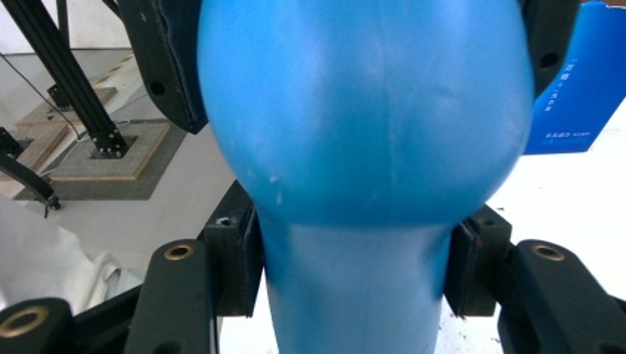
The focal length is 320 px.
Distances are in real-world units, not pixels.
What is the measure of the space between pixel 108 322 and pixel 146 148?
166.9 centimetres

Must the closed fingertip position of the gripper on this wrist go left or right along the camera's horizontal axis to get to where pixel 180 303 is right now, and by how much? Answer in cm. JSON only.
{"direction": "left", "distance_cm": 3.0}

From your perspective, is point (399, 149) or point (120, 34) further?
point (120, 34)

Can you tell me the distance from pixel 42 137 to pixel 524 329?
7.323 feet

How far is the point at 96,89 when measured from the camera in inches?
80.86

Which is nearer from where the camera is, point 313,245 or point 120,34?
point 313,245

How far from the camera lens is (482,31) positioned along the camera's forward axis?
0.042 metres

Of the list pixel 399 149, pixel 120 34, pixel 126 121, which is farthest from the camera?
pixel 120 34

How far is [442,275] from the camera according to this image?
7.5 cm

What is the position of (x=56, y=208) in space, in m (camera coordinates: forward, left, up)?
(1.298, 1.042, -0.133)

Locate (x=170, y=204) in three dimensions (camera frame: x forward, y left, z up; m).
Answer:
(1.261, 0.559, -0.111)

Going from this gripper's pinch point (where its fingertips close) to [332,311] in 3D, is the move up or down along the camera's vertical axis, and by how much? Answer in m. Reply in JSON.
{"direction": "down", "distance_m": 0.023}

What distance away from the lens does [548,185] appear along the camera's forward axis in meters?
0.335

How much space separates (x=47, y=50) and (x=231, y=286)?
5.104 feet

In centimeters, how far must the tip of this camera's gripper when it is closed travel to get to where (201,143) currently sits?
154.4

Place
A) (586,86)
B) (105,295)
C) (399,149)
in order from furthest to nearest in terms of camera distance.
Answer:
1. (105,295)
2. (586,86)
3. (399,149)

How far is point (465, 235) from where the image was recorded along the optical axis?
75 mm

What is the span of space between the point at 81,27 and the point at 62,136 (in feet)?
4.261

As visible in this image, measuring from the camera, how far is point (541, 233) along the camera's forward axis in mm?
291

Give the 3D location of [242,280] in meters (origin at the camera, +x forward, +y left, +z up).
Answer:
(0.073, 0.016, -0.024)

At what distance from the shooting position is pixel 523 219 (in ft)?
0.999

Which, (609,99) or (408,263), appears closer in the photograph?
(408,263)

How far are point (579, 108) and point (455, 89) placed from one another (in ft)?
1.277

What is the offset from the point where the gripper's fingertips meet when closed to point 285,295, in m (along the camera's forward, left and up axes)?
(-0.036, 0.015, -0.022)

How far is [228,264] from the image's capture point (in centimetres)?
7.3

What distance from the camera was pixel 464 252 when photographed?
7.6 cm

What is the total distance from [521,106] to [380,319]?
5.1cm
